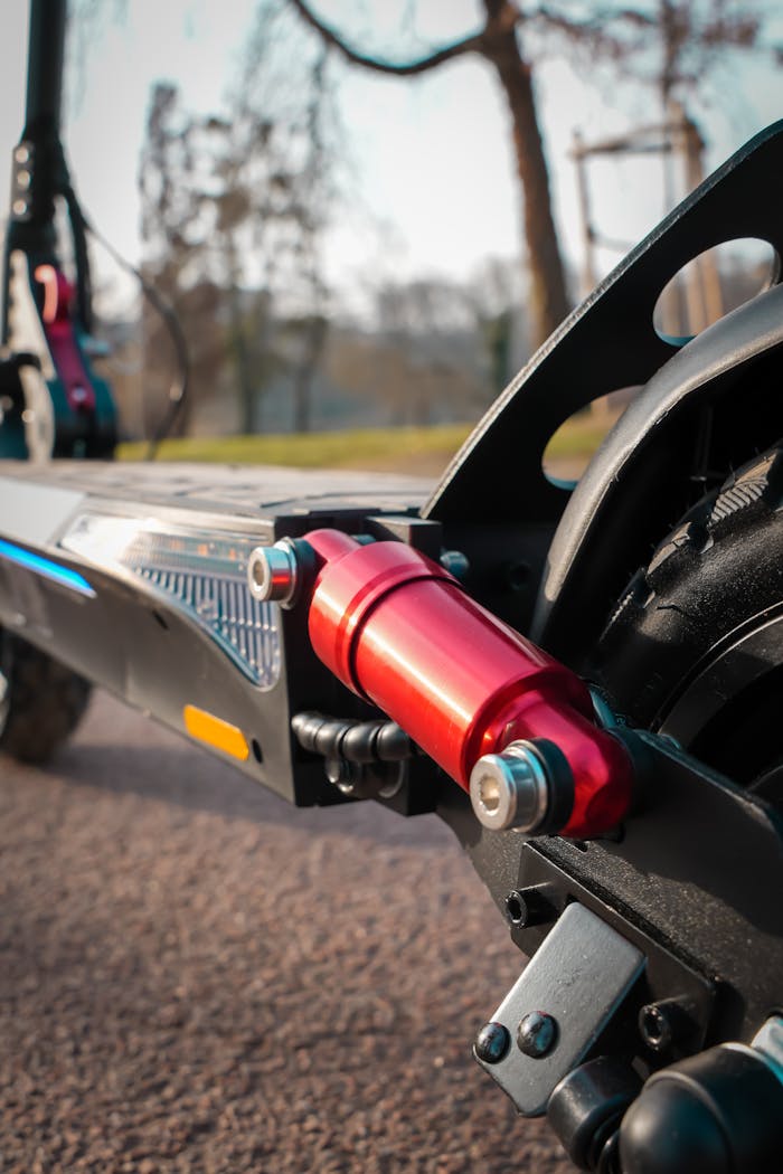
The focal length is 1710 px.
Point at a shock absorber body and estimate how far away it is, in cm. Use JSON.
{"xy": [458, 681], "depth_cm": 43.5}
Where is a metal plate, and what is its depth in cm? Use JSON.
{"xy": [569, 999], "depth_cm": 44.3}
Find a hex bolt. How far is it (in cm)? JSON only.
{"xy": [511, 788], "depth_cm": 40.0}
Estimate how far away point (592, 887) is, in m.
0.456
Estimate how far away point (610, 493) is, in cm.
48.5
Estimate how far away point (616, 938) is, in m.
0.442
